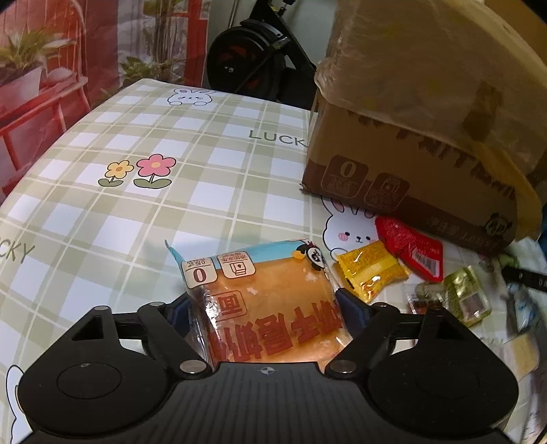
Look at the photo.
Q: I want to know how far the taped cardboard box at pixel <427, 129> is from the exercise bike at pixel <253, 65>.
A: 1101 mm
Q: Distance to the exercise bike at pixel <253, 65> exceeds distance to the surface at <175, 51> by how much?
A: 284 mm
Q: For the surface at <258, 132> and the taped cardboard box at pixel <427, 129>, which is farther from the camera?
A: The surface at <258, 132>
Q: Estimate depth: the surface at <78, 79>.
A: 495 mm
